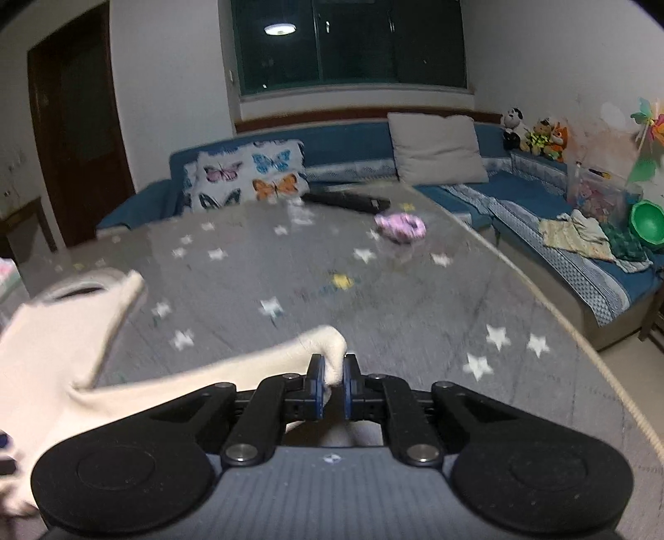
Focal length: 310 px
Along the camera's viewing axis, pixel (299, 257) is 36.2 centimetres out.
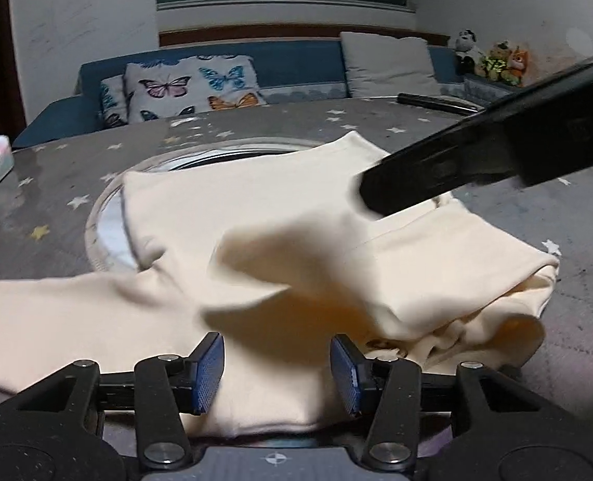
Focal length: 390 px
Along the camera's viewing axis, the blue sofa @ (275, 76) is 187.4 centimetres out.
